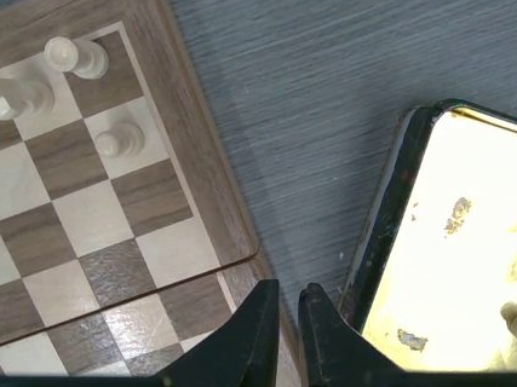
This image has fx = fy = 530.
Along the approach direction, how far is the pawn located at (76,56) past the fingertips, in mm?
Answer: 102 mm
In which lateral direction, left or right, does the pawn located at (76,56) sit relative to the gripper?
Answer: Left
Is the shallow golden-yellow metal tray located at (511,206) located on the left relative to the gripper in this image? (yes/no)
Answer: No
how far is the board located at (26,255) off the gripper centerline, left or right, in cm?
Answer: Left 12.8 cm
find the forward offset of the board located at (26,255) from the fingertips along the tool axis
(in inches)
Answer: 2.8 in
